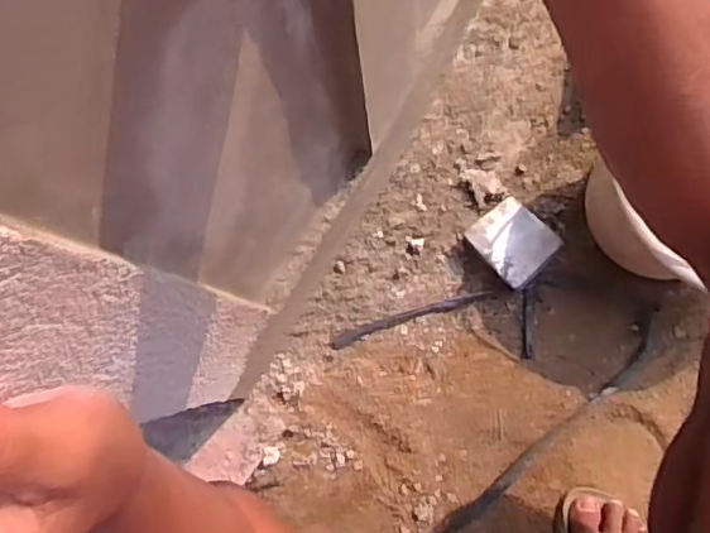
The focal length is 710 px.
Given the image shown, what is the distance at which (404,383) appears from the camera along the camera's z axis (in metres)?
0.778

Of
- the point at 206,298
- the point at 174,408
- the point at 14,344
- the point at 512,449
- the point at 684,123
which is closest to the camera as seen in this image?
the point at 14,344

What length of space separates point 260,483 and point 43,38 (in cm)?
62.6

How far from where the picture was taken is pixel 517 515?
2.403 feet

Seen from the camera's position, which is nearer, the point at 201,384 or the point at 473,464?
the point at 201,384

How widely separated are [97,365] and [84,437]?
0.136 meters

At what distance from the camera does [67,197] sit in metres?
0.260

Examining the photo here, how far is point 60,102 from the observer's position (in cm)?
22.7

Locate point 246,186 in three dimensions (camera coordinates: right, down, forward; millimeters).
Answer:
(-67, -50, 440)

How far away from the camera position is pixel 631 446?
2.517 feet

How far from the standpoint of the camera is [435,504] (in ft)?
2.446

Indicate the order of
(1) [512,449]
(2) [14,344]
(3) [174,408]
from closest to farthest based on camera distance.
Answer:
(2) [14,344] < (3) [174,408] < (1) [512,449]

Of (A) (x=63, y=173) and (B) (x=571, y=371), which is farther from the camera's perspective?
(B) (x=571, y=371)

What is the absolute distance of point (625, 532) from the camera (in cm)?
71.2

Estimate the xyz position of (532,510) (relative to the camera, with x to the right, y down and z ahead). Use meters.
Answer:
(0.183, 0.252, 0.734)

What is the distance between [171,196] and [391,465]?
502mm

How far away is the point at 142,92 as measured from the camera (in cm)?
26.9

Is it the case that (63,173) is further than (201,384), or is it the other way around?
(201,384)

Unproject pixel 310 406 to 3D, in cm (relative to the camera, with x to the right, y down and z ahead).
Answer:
(-4.9, 15.2, 77.5)

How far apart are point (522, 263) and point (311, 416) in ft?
0.923

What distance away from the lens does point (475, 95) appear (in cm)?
82.4

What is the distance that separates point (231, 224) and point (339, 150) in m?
0.175

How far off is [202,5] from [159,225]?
0.112m
